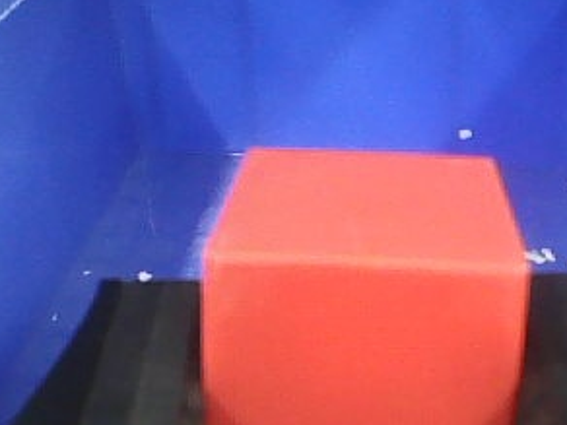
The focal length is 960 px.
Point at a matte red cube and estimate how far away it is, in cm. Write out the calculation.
Pixel: (367, 278)
Endpoints: (202, 332), (522, 351)
Size in the image = sqrt((522 - 202)^2 + (351 - 332)^2) = 321 px
Physical size ≈ 3.5 cm
Depth = focal length * physical size / size in the image = 960 * 3.5 / 321 = 10.5 cm
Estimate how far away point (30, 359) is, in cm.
50.4
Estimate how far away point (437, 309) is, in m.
0.103
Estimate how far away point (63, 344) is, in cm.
51.4
